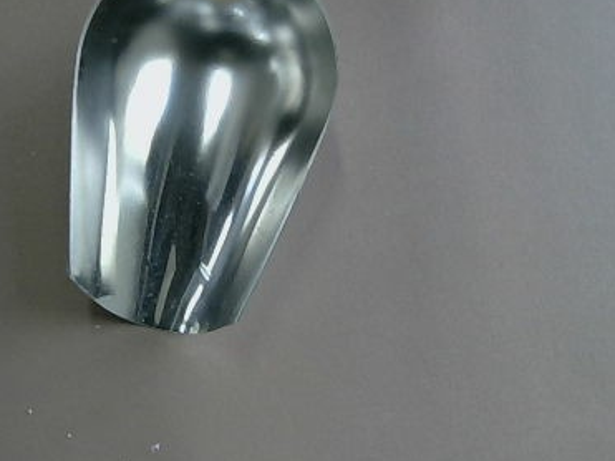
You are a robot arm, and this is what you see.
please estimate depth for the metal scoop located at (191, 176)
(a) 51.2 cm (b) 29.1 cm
b
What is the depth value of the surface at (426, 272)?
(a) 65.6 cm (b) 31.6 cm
b
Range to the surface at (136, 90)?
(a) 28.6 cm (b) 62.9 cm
a
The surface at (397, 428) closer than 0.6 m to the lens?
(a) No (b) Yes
b
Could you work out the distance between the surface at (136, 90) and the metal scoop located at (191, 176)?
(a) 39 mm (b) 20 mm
a
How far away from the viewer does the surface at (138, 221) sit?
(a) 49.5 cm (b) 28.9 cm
b
